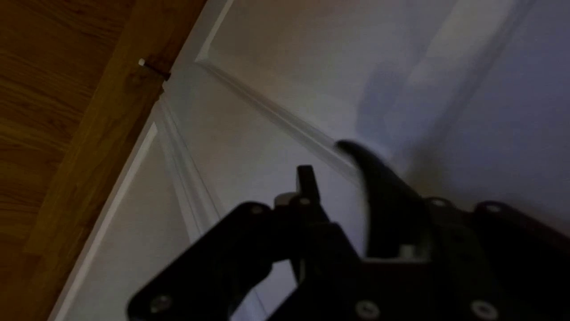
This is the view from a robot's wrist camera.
The lever handle near [382, 200] and the surface at [46, 25]: which is further from the camera? Answer in JSON.

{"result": "surface at [46, 25]"}

Find the real distance, not the image one, between the surface at [553, 138] and the lever handle near [382, 200]. I need it in cm. Answer in JSON.

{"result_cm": 9.0}

Please determine whether the surface at [521, 180] is closer to the camera than the surface at [8, 144]. Answer in JSON.

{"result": true}

Give me the depth of the surface at [320, 163]. I need it in cm. Answer in JSON.

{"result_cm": 29.0}

